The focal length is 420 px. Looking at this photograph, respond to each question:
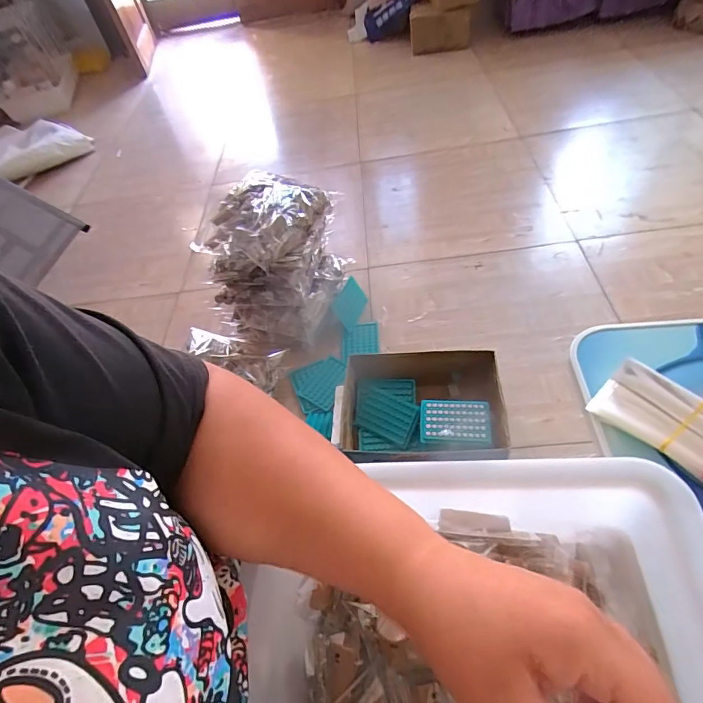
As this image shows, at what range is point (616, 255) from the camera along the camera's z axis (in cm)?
119.6

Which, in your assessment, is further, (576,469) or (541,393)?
(541,393)

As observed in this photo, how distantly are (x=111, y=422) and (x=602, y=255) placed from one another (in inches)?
53.21

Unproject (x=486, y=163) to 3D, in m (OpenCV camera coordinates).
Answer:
(0.521, -0.721, 1.611)

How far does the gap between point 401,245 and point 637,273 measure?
0.66 meters

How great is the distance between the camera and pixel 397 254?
1.30 meters

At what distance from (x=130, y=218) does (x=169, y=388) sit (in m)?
1.57

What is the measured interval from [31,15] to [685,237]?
2825mm

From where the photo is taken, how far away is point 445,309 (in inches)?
44.79

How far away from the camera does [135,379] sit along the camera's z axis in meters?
0.24

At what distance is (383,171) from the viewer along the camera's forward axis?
1.61 meters

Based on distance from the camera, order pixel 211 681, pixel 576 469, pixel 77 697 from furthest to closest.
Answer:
pixel 576 469, pixel 211 681, pixel 77 697

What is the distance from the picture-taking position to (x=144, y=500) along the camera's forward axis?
0.680 ft

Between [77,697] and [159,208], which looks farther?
[159,208]

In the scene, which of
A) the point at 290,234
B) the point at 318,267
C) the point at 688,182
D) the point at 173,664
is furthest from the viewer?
the point at 688,182

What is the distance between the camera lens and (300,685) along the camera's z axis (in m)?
0.31

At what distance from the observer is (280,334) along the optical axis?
102.6 centimetres

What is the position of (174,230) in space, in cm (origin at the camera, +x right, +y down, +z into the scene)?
(-63.2, -43.2, 149.8)

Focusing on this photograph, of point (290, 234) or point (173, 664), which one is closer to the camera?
point (173, 664)

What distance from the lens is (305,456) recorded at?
265 millimetres

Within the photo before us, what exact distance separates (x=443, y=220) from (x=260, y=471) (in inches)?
49.47

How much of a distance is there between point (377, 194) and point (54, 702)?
156.6 centimetres

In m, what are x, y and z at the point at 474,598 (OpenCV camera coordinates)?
(0.055, 0.111, 0.189)
